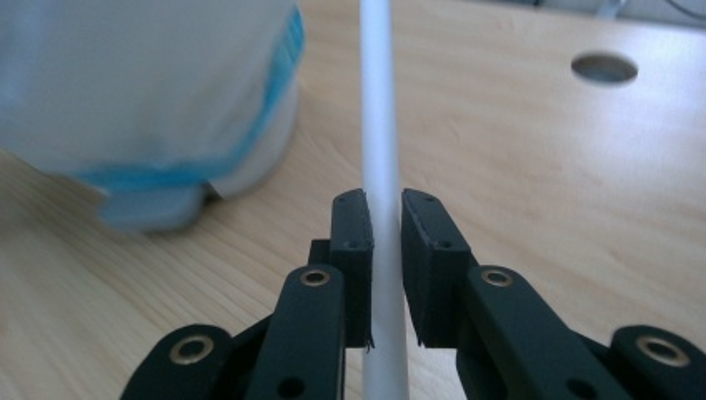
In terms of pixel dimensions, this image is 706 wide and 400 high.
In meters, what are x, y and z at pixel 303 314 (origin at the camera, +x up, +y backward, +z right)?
(-0.019, -0.061, -0.008)

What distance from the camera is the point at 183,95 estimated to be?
7.52 inches

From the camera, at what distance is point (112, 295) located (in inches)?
9.17

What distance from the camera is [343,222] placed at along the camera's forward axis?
0.285 ft

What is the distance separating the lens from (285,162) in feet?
0.944

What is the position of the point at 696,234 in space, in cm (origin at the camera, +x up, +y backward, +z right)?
(-2.0, -20.6, 19.7)

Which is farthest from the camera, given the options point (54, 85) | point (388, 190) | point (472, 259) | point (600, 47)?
point (600, 47)

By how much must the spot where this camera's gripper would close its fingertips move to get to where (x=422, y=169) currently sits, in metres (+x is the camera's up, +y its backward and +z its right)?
(0.029, -0.151, 0.042)

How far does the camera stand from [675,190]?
0.224m

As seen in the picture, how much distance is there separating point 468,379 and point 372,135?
0.228 ft

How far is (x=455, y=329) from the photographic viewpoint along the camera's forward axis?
0.256 ft

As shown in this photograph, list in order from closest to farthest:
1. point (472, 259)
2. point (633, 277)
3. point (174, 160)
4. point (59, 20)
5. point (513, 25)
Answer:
point (472, 259) → point (59, 20) → point (633, 277) → point (174, 160) → point (513, 25)

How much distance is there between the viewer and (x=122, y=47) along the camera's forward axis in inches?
6.15

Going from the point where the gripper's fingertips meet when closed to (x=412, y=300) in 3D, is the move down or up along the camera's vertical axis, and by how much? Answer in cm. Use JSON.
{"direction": "down", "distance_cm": 1.7}

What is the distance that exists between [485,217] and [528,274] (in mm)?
43

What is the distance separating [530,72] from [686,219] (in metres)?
0.166

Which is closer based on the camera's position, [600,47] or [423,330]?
[423,330]

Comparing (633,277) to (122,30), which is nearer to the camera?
(122,30)

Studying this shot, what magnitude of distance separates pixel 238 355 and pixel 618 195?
25.3 centimetres

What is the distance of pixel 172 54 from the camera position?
6.74 inches

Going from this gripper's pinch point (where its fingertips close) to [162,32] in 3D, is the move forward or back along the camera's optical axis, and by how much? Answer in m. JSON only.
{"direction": "forward", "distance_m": 0.048}

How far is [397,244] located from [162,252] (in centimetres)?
21.1

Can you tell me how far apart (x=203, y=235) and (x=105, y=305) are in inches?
2.84

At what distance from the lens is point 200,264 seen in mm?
239

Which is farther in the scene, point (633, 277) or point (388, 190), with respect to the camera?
point (633, 277)

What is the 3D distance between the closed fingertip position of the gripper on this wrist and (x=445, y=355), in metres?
0.110

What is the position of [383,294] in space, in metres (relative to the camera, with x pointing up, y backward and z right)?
(-0.023, -0.087, 0.008)
